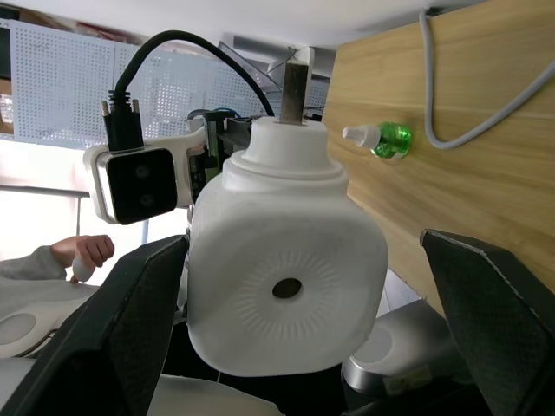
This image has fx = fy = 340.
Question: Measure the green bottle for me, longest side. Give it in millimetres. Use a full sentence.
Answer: Along its longest axis, the green bottle measures 66 mm.

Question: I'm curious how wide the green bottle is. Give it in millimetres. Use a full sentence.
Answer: The real-world width of the green bottle is close to 35 mm.

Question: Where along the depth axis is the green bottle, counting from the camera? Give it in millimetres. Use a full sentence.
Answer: The green bottle sits 386 mm from the camera.

